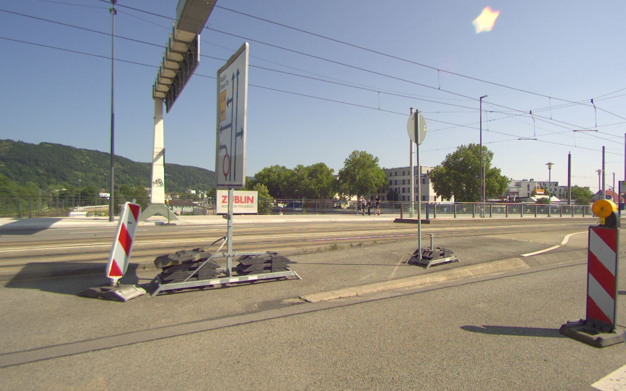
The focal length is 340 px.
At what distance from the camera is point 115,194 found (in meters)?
23.2

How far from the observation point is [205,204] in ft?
86.8

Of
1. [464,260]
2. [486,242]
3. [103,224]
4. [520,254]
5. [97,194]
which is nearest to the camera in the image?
[464,260]

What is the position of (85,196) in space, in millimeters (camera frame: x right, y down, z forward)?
(-15122, 50, 22450)

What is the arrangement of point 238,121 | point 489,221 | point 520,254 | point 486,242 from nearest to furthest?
point 238,121 < point 520,254 < point 486,242 < point 489,221

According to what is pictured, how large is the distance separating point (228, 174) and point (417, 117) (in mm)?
4092

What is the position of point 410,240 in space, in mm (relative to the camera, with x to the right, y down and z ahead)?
(2795, 1247, 9731)

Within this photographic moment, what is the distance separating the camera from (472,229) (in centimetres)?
1357

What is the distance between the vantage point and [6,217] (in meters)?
19.0

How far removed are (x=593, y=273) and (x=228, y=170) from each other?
4.95 m

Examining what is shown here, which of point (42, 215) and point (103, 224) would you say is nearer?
point (103, 224)

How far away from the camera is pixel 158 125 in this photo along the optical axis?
20.4 metres

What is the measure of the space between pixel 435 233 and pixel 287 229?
526 centimetres

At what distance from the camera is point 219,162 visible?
5934 mm

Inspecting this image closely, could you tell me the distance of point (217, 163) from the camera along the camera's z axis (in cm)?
600

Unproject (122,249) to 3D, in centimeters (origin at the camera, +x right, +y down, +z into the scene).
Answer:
(-275, 75, 489)

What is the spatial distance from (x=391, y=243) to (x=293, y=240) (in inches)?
105

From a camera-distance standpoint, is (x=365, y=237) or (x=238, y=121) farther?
(x=365, y=237)

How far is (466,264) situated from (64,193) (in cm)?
2431

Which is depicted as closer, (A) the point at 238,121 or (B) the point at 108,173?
(A) the point at 238,121

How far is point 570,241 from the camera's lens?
10.3 metres

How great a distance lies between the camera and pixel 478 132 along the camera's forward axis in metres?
36.1

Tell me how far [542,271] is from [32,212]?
1032 inches
